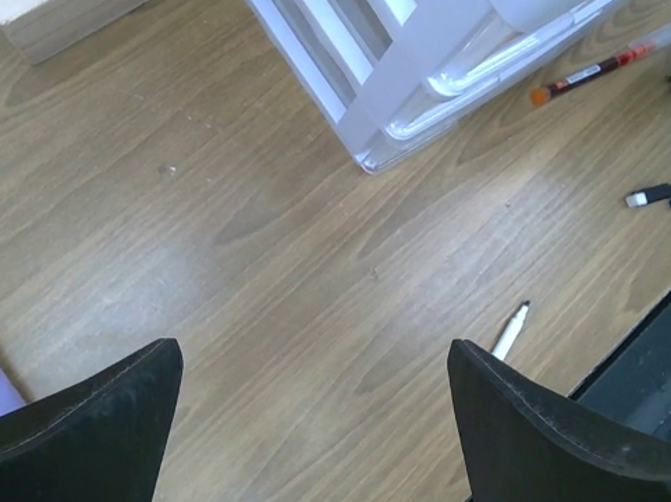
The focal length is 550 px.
Operator: So how far away from us is the surface at x=565, y=294 in this picture in cm?
Robot: 40.2 cm.
Operator: Is the surface at x=206, y=42 more distant from the camera than 60 cm? Reply YES or NO.
Robot: NO.
Operator: Answer this for the image: the surface at x=120, y=238 closer to the camera than the surface at x=403, y=25? Reply YES or NO.
Robot: NO.
Operator: please estimate depth for the surface at x=135, y=335
[cm]
Robot: 33.8 cm.
Operator: Can you tell how far the surface at x=458, y=323 is from the camera in cm?
Robot: 38.2 cm.
Operator: Find out if the surface at x=436, y=334 is farther than 76 cm from the camera
Reply YES or NO.
Robot: NO.
